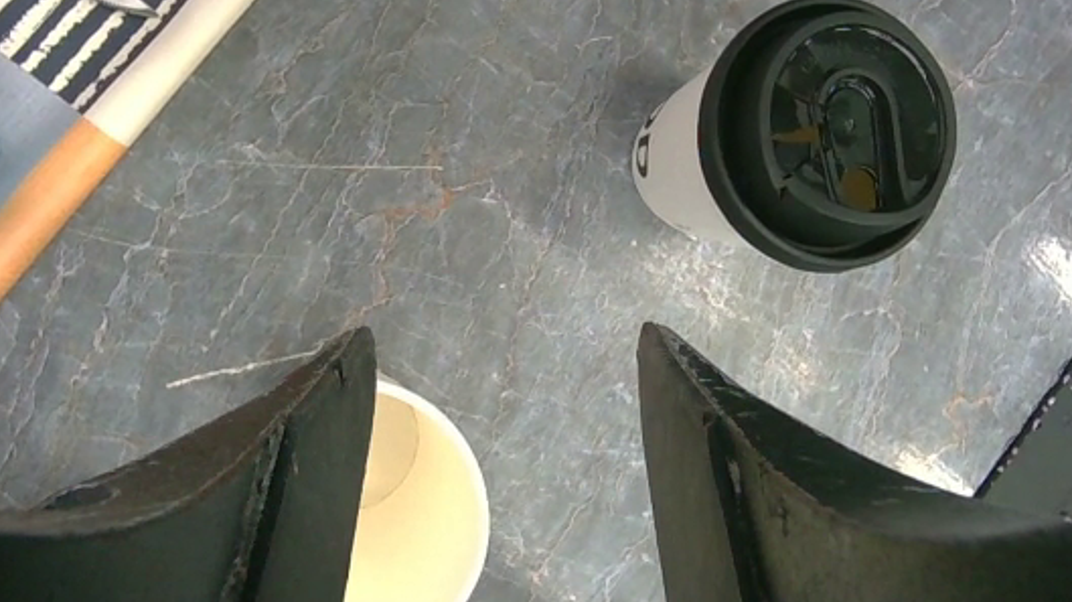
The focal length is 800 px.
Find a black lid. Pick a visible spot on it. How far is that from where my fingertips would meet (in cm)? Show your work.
Where the fingertips would meet: pixel (505, 343), depth ≈ 14.9 cm
Black lid: pixel (829, 134), depth ≈ 24.3 cm
Forward = object depth - fingertip depth = 24.3 - 14.9 = 9.4 cm
Right of the fingertips ≈ 9.9 cm
Down from the fingertips ≈ -5.2 cm
Distance = √(forward² + right² + down²) = √(9.4² + 9.9² + (-5.2)²) = 14.6 cm
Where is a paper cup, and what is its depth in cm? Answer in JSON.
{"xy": [424, 509], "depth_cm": 28.9}
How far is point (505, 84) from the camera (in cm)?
34.9
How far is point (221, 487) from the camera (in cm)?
7.8
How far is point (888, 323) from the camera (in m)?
0.39
